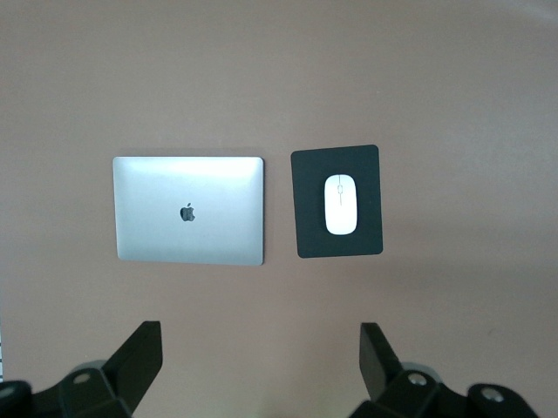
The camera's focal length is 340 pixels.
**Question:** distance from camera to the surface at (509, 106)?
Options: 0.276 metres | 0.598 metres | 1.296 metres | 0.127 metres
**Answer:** 0.598 metres

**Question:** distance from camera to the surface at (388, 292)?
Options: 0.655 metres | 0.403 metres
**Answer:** 0.655 metres

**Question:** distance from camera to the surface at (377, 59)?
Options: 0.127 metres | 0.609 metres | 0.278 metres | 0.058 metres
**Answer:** 0.609 metres

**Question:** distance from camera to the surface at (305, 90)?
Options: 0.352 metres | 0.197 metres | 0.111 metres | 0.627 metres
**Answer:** 0.627 metres

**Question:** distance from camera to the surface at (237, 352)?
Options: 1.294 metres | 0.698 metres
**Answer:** 0.698 metres

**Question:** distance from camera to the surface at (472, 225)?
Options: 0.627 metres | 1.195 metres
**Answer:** 0.627 metres

